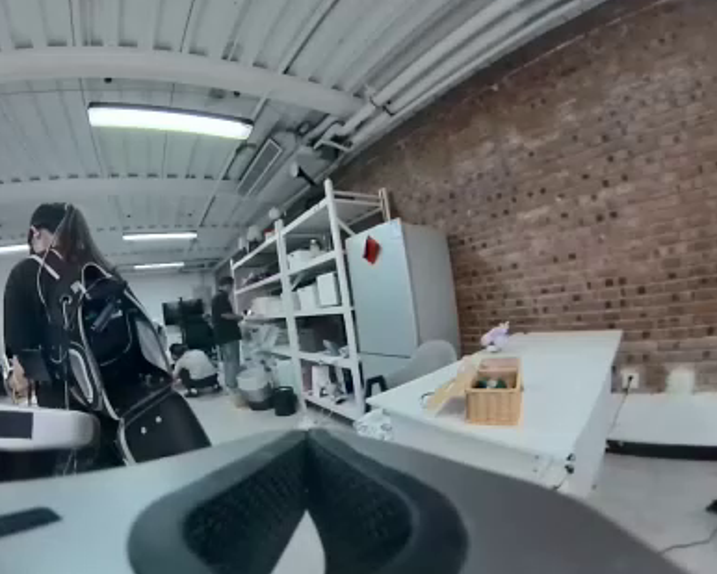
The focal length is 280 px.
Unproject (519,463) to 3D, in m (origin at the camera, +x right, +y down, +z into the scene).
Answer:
(0.365, 0.380, 0.533)

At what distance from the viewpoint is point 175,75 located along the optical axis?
1.380 meters

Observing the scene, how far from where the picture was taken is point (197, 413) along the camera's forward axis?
279.2cm

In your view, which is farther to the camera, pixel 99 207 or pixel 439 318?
pixel 99 207

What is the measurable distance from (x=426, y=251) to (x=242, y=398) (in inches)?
99.39

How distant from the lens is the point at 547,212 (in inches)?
62.31

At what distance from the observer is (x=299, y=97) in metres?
2.023

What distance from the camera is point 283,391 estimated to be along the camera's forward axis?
273.2 cm

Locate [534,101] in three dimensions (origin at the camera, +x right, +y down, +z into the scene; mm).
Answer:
(1161, -1166, 1511)

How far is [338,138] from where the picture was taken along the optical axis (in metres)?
2.534

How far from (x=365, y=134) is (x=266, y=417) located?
2.906 m

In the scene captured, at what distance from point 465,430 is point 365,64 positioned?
2.551 m

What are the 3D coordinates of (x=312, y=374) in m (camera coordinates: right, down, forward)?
(-0.427, 0.850, 2.627)

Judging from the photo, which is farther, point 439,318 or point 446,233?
point 446,233

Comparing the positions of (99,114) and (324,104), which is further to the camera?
(324,104)

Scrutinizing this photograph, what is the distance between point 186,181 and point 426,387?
365.1 cm

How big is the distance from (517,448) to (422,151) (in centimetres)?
224.1

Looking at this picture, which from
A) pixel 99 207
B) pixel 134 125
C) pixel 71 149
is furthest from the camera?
pixel 99 207

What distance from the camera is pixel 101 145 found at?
1946mm

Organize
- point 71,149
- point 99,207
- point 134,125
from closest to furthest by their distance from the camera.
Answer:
point 134,125 → point 71,149 → point 99,207

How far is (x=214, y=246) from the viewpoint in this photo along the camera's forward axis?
16.591ft

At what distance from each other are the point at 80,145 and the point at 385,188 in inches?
121.38

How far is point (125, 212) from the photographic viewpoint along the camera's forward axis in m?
3.490
